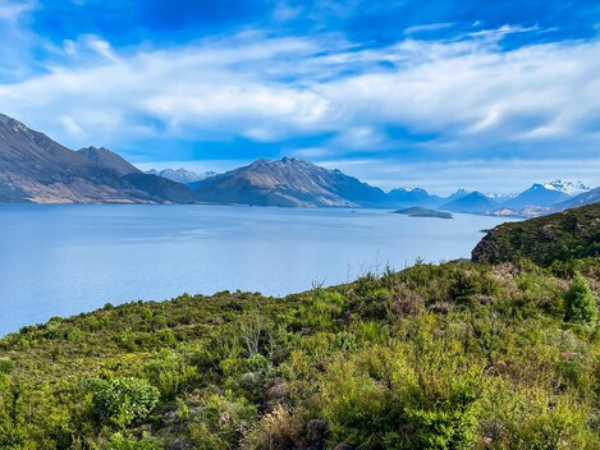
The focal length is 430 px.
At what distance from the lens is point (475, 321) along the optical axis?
11323 millimetres

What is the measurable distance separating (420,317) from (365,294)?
15.2 feet

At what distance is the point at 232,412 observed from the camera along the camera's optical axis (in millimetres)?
8704

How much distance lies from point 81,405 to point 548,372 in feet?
35.2

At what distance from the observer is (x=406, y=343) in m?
9.75

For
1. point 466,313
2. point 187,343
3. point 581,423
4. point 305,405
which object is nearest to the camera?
point 581,423

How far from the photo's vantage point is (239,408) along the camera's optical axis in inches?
347

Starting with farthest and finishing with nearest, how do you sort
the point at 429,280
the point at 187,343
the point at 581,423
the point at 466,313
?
the point at 187,343, the point at 429,280, the point at 466,313, the point at 581,423

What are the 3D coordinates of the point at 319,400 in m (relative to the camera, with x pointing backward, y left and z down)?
(-7.65, -0.36, 3.14)

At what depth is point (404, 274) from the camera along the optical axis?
55.7 ft

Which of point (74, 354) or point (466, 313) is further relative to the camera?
point (74, 354)

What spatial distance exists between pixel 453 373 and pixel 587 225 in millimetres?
60168

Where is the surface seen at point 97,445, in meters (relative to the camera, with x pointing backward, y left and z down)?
(-8.93, 3.97, 4.38)

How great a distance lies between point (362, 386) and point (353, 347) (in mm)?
3789

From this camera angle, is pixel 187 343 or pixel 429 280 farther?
pixel 187 343

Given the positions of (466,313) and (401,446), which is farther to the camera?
(466,313)

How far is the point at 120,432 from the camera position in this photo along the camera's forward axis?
9.18 meters

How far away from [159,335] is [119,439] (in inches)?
870

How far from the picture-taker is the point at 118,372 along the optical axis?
15971mm

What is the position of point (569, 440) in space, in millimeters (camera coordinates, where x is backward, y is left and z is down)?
(-5105, -3387, 2710)

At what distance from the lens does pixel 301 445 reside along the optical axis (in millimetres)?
6989

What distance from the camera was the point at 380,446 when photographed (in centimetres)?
620

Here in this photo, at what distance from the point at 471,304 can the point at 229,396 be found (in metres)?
8.29
